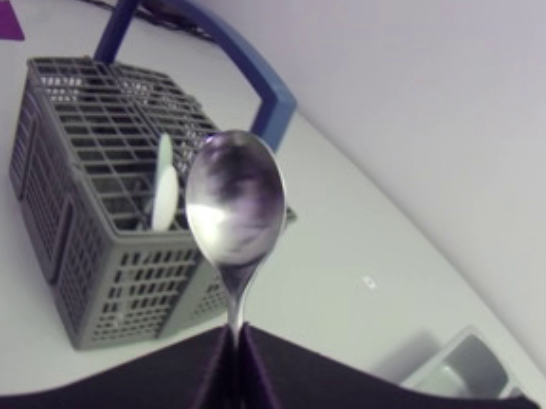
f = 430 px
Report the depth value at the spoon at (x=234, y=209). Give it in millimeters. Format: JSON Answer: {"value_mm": 110}
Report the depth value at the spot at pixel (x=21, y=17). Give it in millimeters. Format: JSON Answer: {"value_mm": 670}
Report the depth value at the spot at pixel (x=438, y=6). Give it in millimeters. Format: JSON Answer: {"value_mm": 697}
